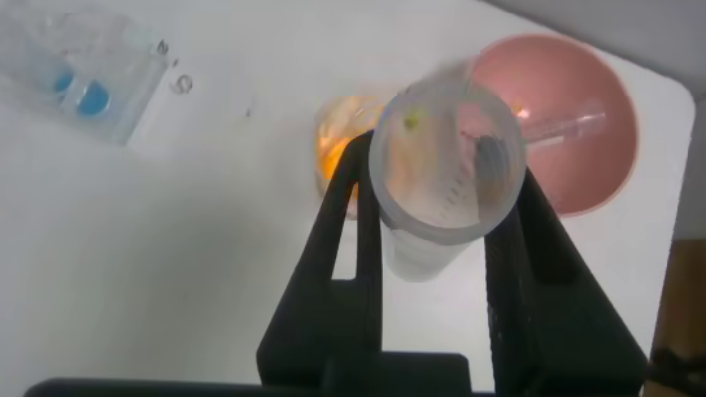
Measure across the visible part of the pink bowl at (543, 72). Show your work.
Physical span ≈ 14.3 cm
Edges: (520, 36), (616, 192)
Apparent span = √((616 - 520)² + (192 - 36)²) = 183 px
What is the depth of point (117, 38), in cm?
36.0
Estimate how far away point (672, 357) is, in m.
1.067
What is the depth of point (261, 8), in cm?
39.1
